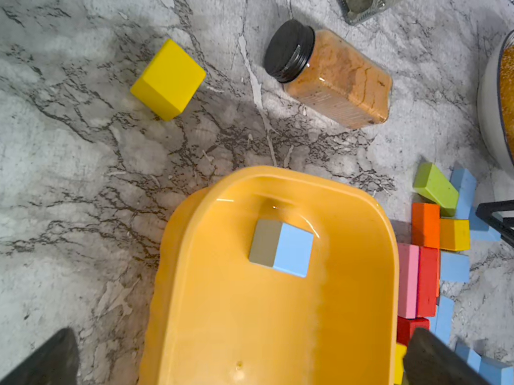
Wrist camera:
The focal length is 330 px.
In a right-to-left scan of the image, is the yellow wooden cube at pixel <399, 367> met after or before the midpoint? Before.
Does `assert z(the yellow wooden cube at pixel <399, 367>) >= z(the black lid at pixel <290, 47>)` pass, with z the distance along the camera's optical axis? No.
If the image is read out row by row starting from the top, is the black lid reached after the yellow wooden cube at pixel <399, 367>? No.
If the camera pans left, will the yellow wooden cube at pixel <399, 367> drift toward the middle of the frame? No.
